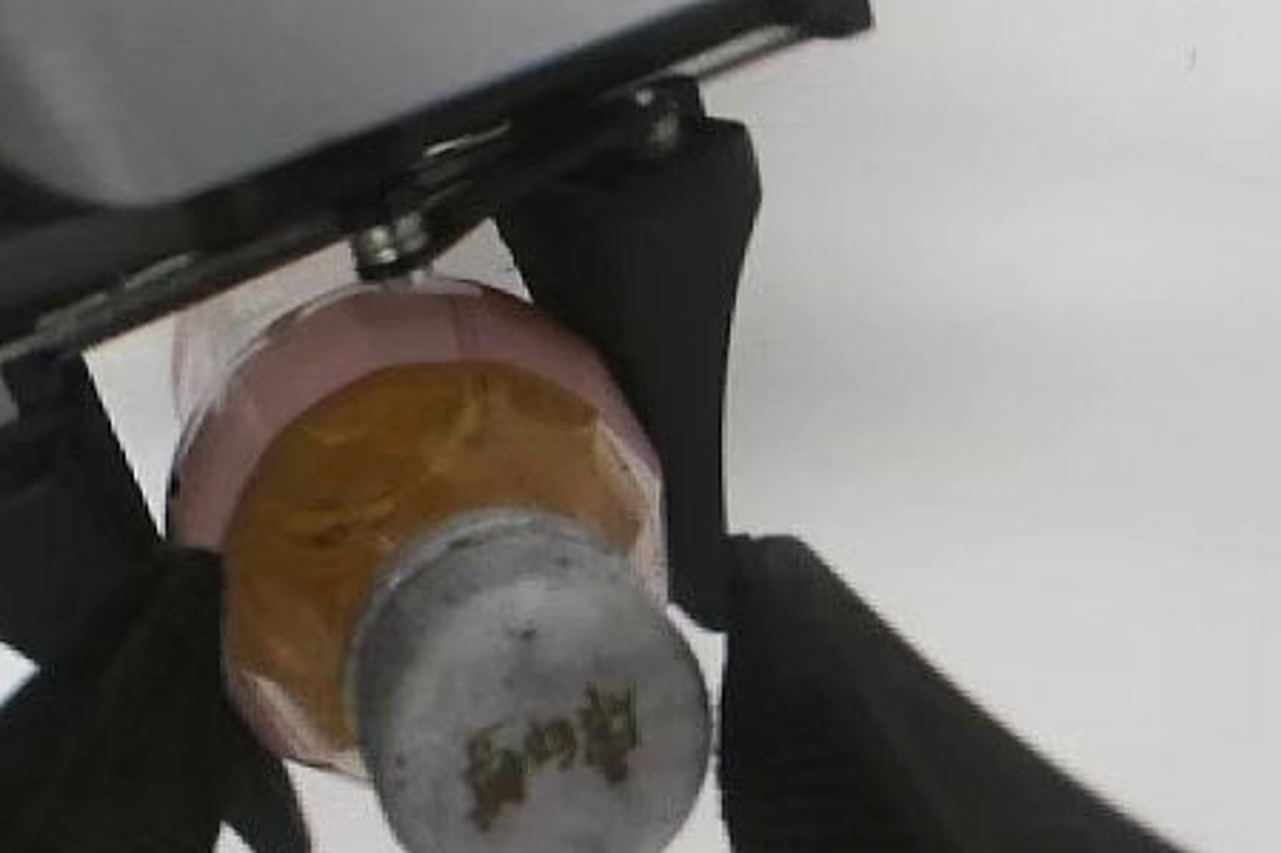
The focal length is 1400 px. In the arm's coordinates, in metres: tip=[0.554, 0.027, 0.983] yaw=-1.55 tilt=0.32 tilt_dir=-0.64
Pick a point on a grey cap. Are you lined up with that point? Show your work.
Grey cap: at (532, 717)
Spot straight below the gripper: (484, 650)
Offset right in the picture ≈ 0.002 m
Offset up in the picture ≈ -0.003 m
Picture right, in the arm's axes = (cos(yaw), sin(yaw)) = (cos(-1.55), sin(-1.55)) = (0.021, -1.000)
Picture up, in the arm's axes = (-sin(yaw), cos(yaw)) = (1.000, 0.021)
Move = offset right × picture right + offset up × picture up = 0.002 × (0.021, -1.000) + (-0.003) × (1.000, 0.021) = (-0.003, -0.002) m
Target = tip + move = (0.554, 0.027) + (-0.003, -0.002) = (0.551, 0.025) m
Distance to move = √((-0.003)² + (-0.002)²) = 0.004 m
Lined up (within 0.02 m)? 0.004 < 0.02, so yes
